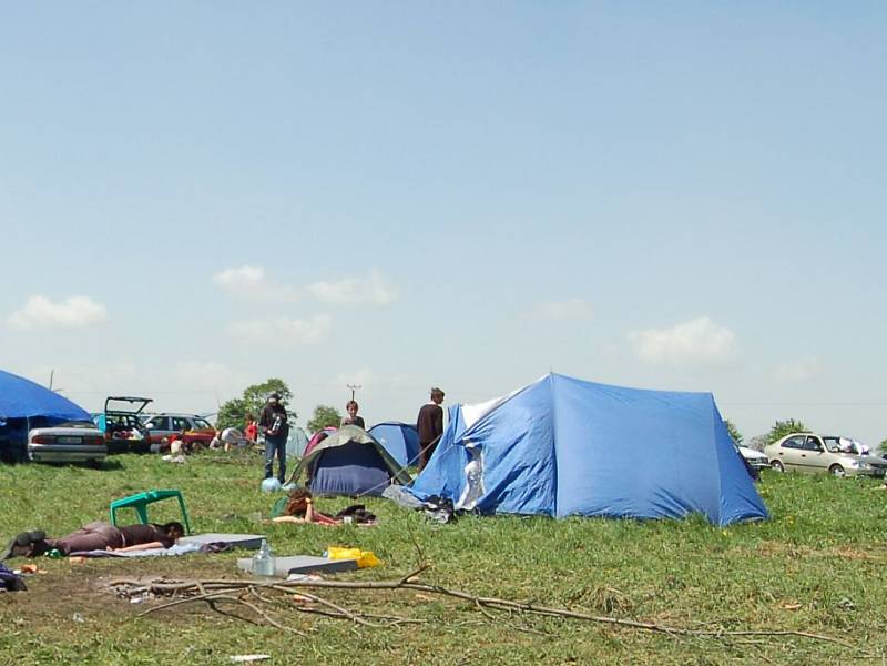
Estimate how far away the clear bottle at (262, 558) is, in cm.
934.4
